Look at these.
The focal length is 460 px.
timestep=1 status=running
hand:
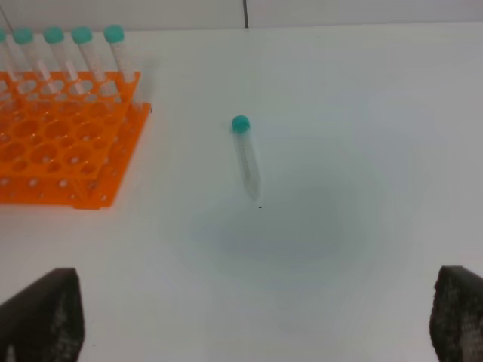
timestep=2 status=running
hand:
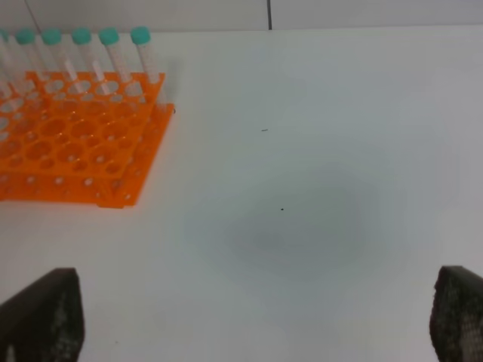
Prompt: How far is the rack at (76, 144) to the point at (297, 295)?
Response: 287 millimetres

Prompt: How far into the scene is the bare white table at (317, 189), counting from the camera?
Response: 491 millimetres

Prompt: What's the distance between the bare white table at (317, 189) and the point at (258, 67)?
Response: 234 millimetres

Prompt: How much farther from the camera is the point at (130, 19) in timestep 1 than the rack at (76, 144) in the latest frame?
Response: 203 millimetres

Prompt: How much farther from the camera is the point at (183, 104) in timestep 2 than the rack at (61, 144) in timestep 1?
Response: 99 millimetres

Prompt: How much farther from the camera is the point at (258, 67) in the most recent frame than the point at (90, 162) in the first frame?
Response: 167 millimetres

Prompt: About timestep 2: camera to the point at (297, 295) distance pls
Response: 411 millimetres

